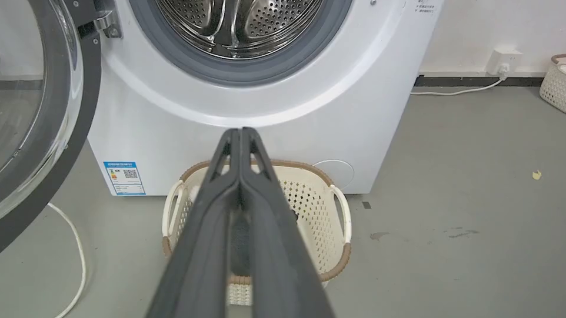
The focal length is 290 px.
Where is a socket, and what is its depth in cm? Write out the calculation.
Location: (505, 55)
Edge pixels: (496, 76), (510, 47)
Size in the image = √((510 − 496)² + (76 − 47)²) = 32 px
Real size ≈ 11.4 cm
Depth = focal length × real size ÷ size in the image = 290 × 11.4 ÷ 32 = 103.3 cm
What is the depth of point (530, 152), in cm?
81.3
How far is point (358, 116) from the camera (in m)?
0.530
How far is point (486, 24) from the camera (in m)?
0.970
